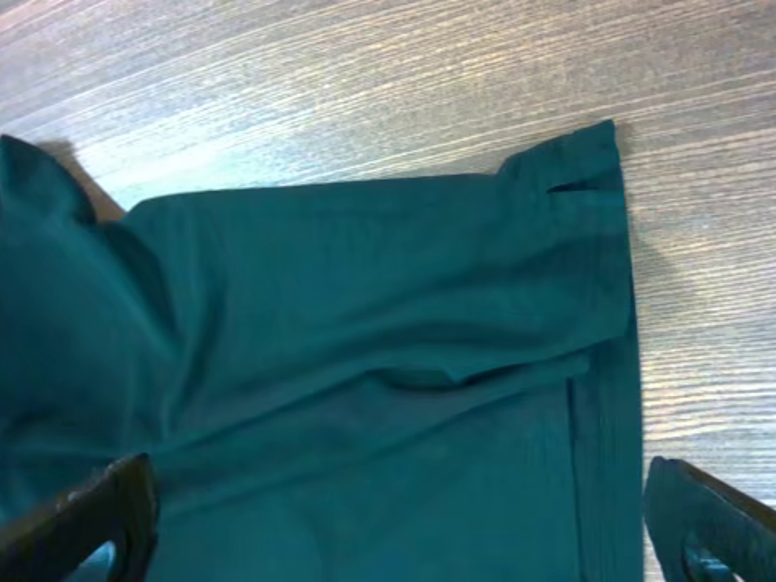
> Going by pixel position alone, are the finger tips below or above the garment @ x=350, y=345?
Below.
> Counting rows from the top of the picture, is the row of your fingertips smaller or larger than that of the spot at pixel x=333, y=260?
Larger.
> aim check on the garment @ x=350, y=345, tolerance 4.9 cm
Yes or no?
No.
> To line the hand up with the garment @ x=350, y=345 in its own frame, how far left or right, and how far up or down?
Left by 3.8 cm, down by 8.8 cm.
